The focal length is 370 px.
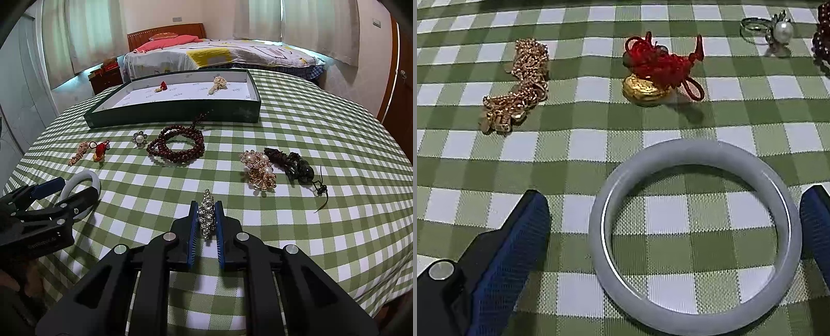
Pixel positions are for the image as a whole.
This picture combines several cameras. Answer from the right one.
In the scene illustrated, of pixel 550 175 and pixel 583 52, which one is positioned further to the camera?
pixel 583 52

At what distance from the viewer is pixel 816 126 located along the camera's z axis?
13.8 centimetres

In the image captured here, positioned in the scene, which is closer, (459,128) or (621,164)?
(621,164)

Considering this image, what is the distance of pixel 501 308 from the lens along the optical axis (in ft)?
0.278

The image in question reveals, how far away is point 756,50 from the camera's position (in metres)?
0.164

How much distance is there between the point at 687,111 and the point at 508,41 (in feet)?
0.339

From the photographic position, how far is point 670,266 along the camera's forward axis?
0.379ft

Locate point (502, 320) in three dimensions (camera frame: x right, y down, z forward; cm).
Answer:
(-3.1, 3.9, 8.4)

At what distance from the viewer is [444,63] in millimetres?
174

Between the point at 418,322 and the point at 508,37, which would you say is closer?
the point at 418,322

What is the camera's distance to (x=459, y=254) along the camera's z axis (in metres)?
0.121

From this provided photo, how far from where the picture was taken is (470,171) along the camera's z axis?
0.456ft

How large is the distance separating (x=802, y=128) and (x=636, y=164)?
0.233ft

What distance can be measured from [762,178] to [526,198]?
0.079 meters

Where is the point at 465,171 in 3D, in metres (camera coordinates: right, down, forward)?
(-0.064, 0.003, 0.139)

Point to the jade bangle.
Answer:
(695, 237)

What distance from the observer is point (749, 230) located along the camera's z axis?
0.119 m

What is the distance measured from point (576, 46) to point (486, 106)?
0.054 meters
